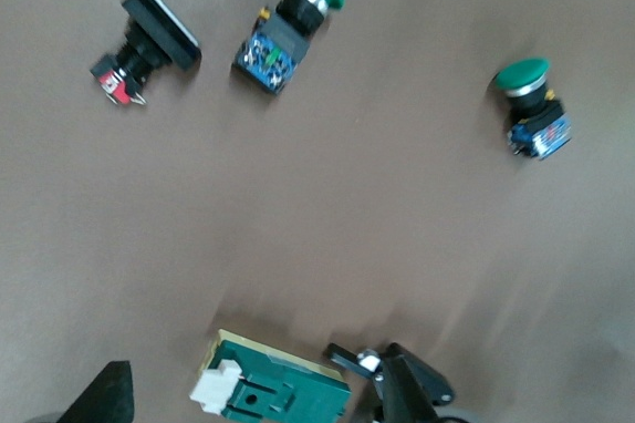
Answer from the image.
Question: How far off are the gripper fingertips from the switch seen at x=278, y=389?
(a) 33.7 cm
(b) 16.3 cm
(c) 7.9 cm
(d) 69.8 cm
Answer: b

